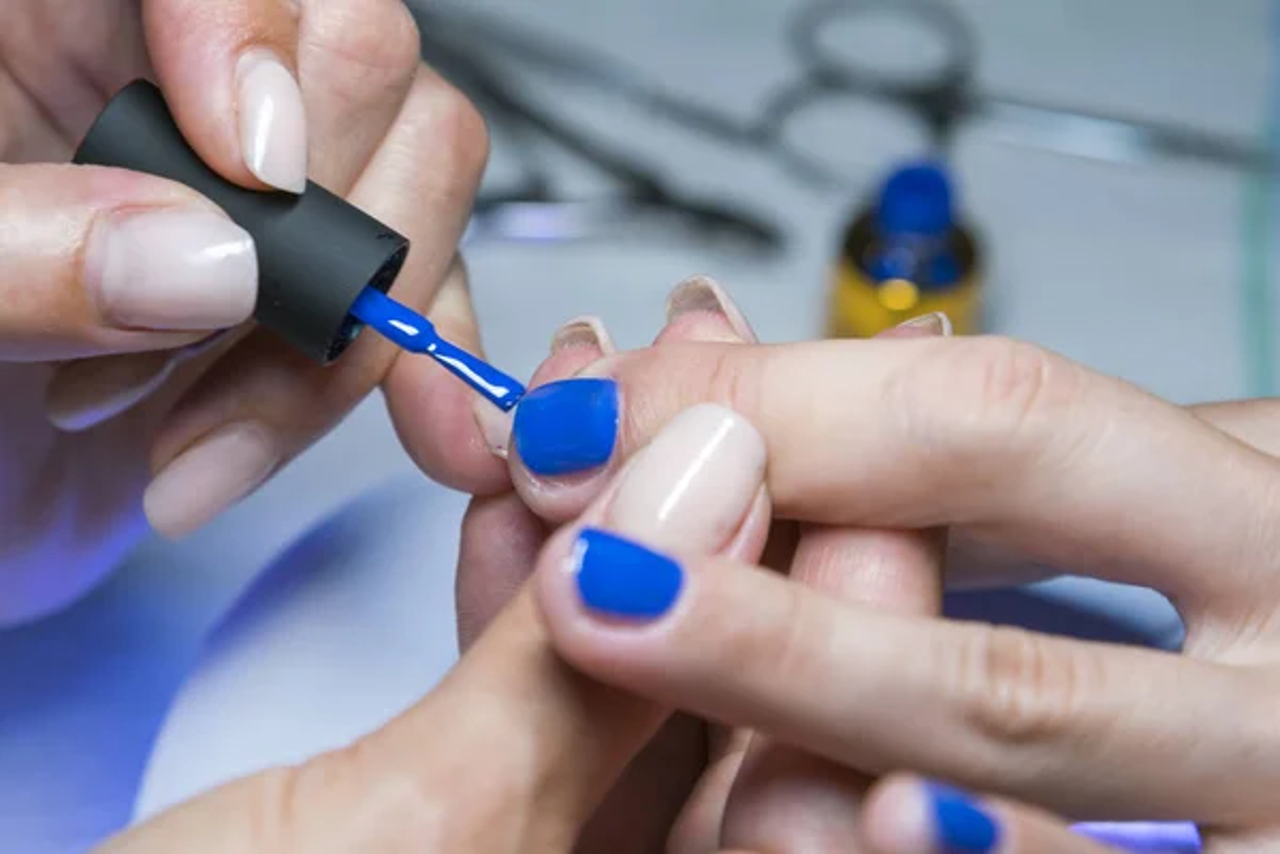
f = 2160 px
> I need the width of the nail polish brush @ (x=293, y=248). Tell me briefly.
The nail polish brush @ (x=293, y=248) is roughly 1.5cm across.
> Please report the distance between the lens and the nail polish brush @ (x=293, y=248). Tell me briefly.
The nail polish brush @ (x=293, y=248) appears at a camera distance of 21.3cm.
